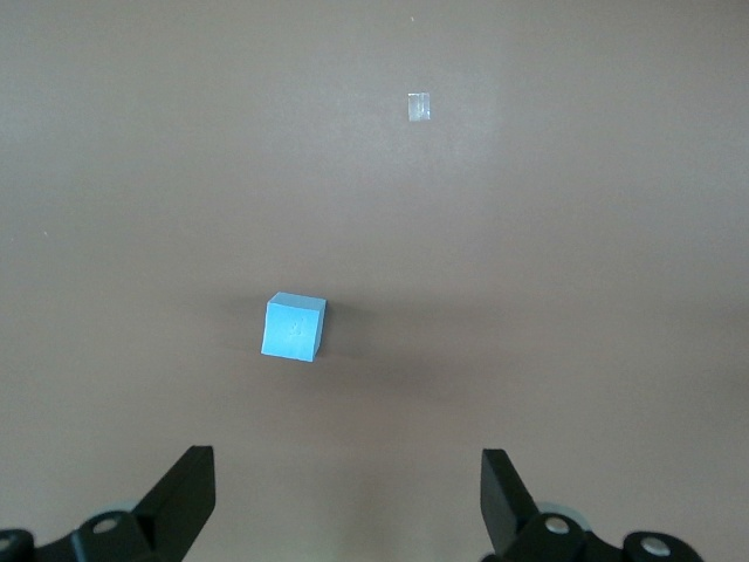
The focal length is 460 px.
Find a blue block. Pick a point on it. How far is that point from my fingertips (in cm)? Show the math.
Where the fingertips would meet: pixel (349, 457), depth ≈ 16.4 cm
Blue block: pixel (293, 334), depth ≈ 50.5 cm
Ahead = object depth − fingertip depth = 50.5 − 16.4 = 34.1 cm
Right of the fingertips ≈ -8.4 cm
Down from the fingertips ≈ -0.9 cm
Straight-line distance = √(ahead² + right² + down²) = √(34.1² + (-8.4)² + (-0.9)²) = 35.1 cm
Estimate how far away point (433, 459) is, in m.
0.60
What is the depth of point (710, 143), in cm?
51.4
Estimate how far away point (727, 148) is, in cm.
51.5
